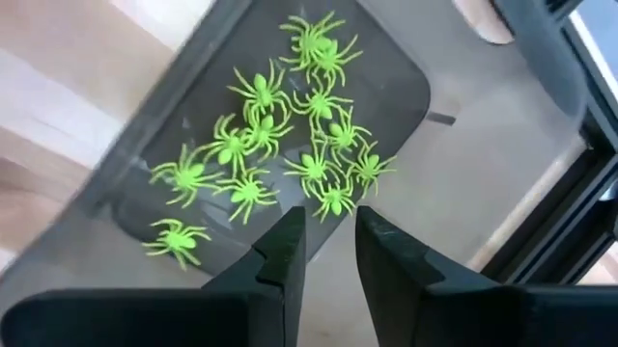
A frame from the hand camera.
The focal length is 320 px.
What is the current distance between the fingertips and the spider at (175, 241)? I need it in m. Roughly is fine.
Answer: 0.11 m.
